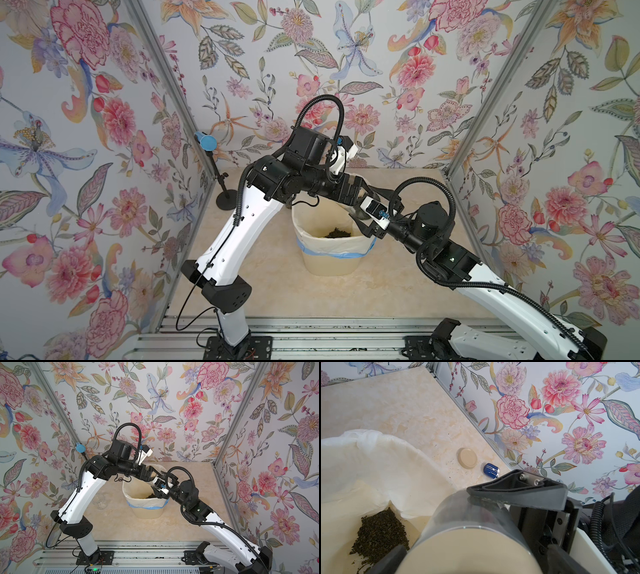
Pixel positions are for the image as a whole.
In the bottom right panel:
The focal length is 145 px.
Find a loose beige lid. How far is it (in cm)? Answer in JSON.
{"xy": [467, 457], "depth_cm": 59.6}
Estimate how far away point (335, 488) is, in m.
0.21
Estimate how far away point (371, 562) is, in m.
0.34
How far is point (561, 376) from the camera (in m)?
0.48
